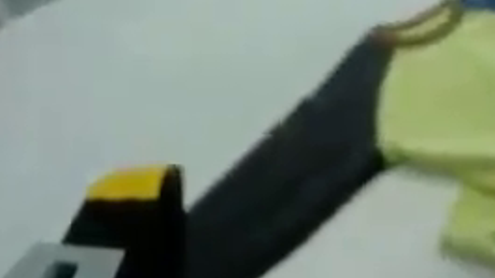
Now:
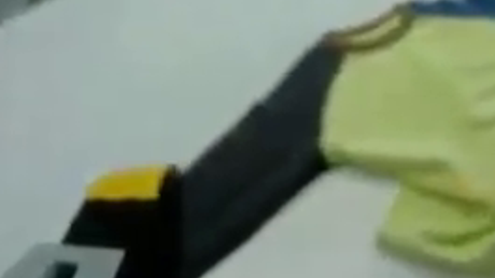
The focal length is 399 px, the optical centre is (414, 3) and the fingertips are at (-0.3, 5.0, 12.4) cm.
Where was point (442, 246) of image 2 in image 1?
out of view
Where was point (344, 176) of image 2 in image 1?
[401, 175]
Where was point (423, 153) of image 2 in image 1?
[483, 151]
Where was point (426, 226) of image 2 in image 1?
[493, 226]
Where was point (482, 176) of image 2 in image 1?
out of view
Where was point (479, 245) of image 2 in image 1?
out of view
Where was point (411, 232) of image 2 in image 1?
[479, 232]
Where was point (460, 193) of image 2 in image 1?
out of view
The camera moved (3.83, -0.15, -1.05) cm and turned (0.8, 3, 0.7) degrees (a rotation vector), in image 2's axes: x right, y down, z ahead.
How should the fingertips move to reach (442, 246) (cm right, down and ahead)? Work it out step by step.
Same point in image 1: out of view, so can't triangulate
Depth ≈ 26.0 cm
Right of the camera ≈ 2.1 cm
Down from the camera ≈ 18.4 cm
Offset = (right, down, depth) - fingertips = (2.1, 18.4, 26.0) - (-0.3, 5.0, 12.4) = (2.4, 13.4, 13.6) cm
Between the fingers? no
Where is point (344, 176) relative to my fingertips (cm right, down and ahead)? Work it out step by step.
Same point in image 1: (401, 175)
Lens distortion: too large to triangulate
Depth ≈ 34.0 cm
Right of the camera ≈ -6.5 cm
Down from the camera ≈ 16.0 cm
Offset = (right, down, depth) - fingertips = (-6.5, 16.0, 34.0) - (-0.3, 5.0, 12.4) = (-6.2, 11.0, 21.6) cm
Between the fingers? no
